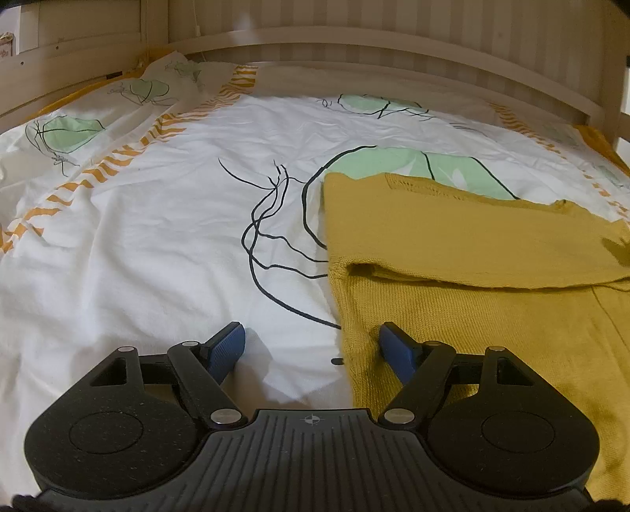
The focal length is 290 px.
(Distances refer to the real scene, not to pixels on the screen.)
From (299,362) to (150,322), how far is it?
7.4 centimetres

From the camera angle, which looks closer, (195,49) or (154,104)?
(154,104)

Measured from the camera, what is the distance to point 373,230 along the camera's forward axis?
0.605 ft

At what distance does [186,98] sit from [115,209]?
52.4 centimetres

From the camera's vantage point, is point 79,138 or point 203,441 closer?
point 203,441

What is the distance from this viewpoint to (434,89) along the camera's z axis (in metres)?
0.722

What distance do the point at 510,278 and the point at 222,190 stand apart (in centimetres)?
23.2

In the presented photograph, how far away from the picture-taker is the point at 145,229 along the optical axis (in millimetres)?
189

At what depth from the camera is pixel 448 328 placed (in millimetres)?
128

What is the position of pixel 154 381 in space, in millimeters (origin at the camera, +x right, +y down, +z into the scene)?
(-51, 38, 80)

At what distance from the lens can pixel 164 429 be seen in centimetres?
5.1

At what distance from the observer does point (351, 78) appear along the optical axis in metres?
0.751

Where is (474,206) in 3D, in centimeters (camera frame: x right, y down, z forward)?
(13.8, -4.8, 21.7)

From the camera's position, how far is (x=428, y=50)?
28.56 inches

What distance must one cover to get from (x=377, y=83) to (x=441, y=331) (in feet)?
2.773

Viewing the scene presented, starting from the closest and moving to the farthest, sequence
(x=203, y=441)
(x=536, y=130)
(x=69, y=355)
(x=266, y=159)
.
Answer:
(x=203, y=441) → (x=69, y=355) → (x=266, y=159) → (x=536, y=130)

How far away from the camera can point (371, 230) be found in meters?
0.183

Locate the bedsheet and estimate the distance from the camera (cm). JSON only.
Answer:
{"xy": [158, 244], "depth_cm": 17.6}
